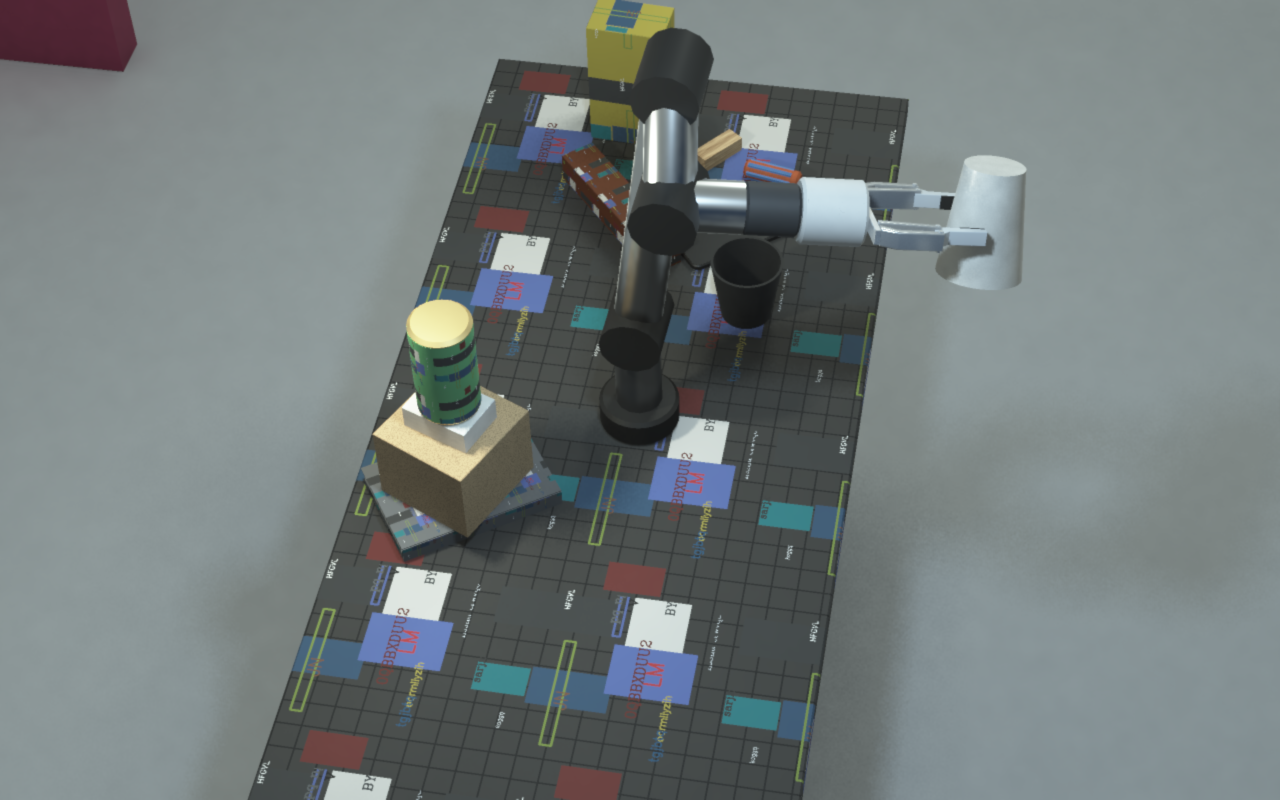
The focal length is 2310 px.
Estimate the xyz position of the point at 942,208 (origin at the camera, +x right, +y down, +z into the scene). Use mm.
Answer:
(296, -187, 2256)

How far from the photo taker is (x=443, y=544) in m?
2.417

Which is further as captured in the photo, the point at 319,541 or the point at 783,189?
the point at 319,541

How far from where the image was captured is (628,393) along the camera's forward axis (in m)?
2.473

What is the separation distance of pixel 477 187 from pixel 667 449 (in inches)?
18.85

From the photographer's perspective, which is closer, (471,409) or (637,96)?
(637,96)

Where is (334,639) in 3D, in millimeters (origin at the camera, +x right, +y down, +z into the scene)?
(-310, 243, 2344)

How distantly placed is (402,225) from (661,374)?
1265 millimetres

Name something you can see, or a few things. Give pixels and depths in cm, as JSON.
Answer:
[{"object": "box", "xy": [452, 471], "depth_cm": 234.3}, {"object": "screwdriver", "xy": [770, 172], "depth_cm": 276.5}]

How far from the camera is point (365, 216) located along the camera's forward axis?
3.666 m

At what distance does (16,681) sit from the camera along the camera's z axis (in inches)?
121.25

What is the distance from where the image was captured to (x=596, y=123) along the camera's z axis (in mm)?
2826

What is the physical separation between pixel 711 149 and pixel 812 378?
1.233ft

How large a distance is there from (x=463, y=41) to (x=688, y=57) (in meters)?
1.864

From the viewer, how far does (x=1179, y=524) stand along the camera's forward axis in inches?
126.47

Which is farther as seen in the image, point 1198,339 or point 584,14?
point 584,14

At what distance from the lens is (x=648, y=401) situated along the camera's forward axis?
2483 millimetres

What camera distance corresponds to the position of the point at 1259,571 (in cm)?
315.5
